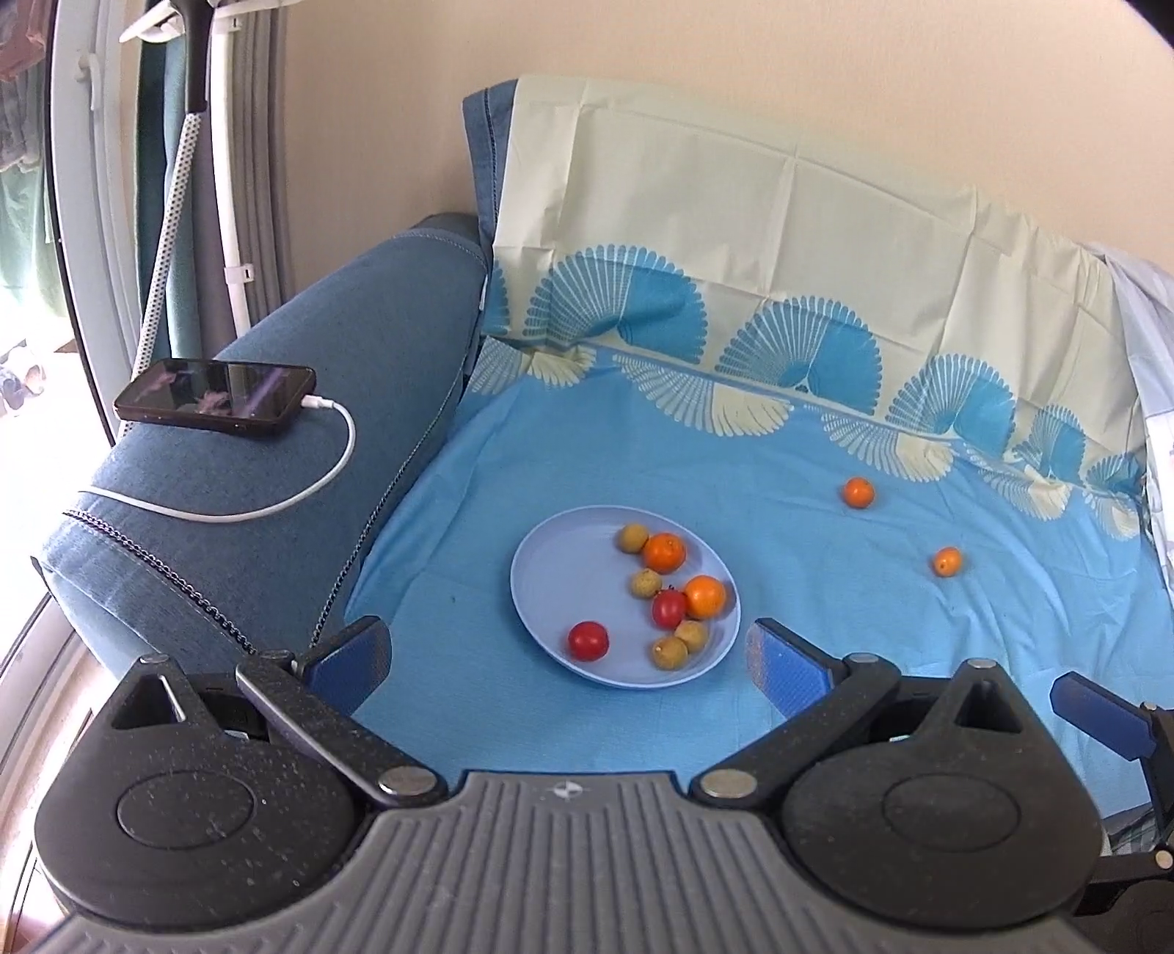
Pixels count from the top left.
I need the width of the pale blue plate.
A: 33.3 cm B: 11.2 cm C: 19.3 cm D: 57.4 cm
C
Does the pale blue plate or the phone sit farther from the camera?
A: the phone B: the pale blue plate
B
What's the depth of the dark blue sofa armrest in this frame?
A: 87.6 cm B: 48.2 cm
B
